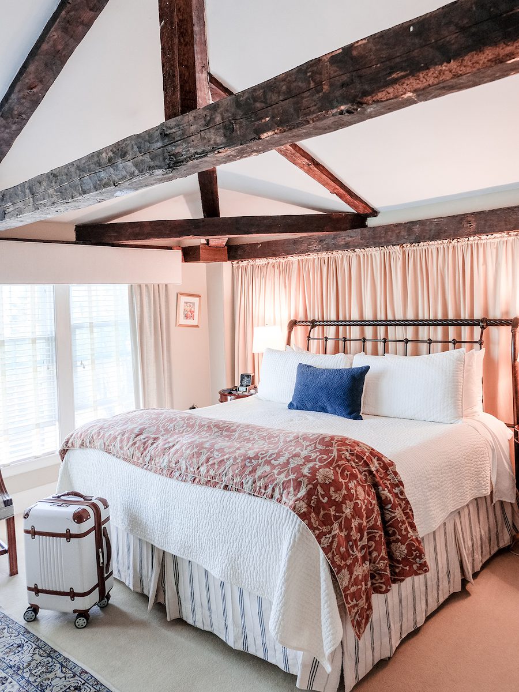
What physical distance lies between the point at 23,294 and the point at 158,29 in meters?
2.49

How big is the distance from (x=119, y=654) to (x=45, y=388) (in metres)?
2.54

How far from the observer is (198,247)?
5.01 metres

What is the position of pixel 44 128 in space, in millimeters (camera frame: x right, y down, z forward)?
(-1227, -1243, 2969)

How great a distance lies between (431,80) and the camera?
1.34 meters

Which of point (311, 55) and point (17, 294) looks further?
point (17, 294)

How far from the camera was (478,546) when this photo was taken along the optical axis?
9.73ft

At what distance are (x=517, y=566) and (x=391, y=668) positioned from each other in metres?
1.25

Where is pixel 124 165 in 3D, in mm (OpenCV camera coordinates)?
(-560, -746, 2152)

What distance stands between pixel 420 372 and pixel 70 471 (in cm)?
227

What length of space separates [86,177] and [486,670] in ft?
9.07

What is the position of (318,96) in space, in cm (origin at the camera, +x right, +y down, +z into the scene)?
(17, -74, 153)

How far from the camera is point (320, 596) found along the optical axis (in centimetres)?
195

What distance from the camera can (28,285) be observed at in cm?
411

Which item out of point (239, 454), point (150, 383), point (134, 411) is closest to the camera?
point (239, 454)

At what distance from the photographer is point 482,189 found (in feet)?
11.3

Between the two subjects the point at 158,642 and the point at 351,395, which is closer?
the point at 158,642

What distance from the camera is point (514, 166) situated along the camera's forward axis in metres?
3.09

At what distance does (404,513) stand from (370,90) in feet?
5.52

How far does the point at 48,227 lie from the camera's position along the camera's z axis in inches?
166

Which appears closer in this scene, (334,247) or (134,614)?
(134,614)

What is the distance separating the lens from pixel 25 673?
2242mm

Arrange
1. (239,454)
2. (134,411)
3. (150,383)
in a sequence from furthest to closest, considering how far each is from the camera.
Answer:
(150,383) → (134,411) → (239,454)
